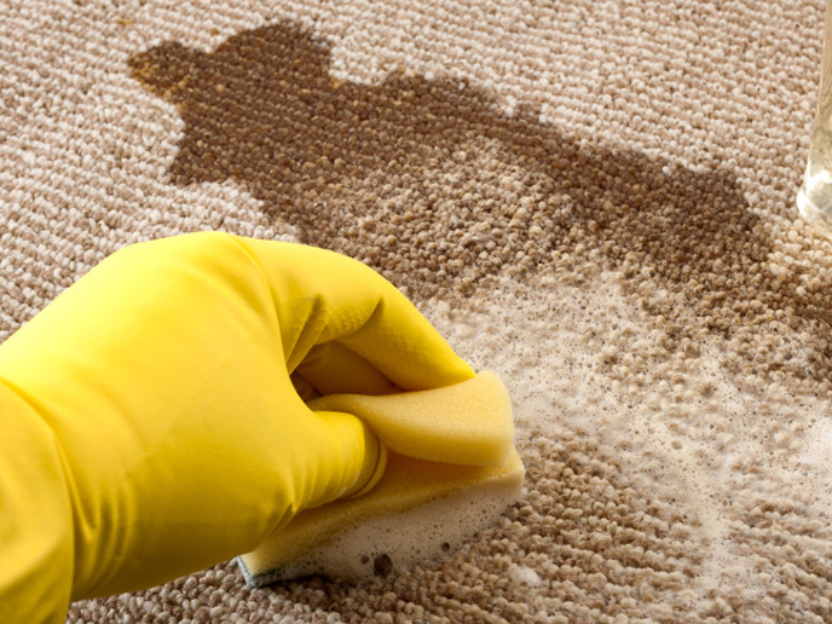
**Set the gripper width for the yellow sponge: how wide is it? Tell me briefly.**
My estimate is 57 millimeters.

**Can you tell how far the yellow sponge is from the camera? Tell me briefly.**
510 millimeters from the camera.

